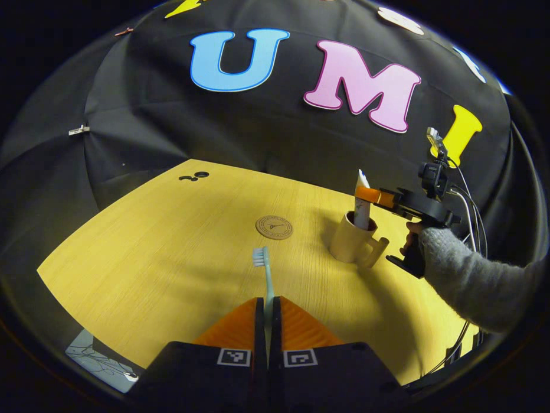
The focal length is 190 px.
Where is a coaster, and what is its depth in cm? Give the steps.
Location: (272, 225)
Edges: (256, 223), (292, 232)
Size in pixels = √((292 - 256)² + (232 - 223)²) = 37 px
True size ≈ 9.2 cm
Distance from the camera = focal length · true size / size in pixels = 190 · 9.2 / 37 = 47.2 cm
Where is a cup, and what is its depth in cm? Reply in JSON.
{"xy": [350, 240], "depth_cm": 36.0}
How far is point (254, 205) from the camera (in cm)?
52.9
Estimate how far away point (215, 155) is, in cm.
69.0
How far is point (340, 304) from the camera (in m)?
0.29
